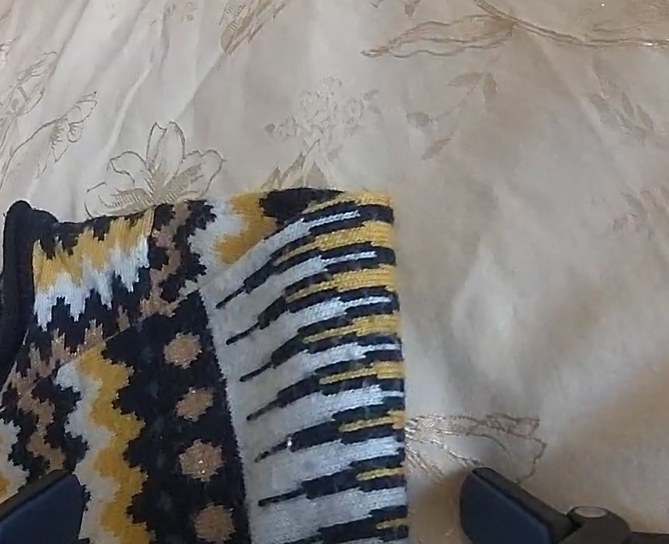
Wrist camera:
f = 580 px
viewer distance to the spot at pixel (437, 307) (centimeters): 14.4
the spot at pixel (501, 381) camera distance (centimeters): 12.9
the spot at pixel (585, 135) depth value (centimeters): 13.4
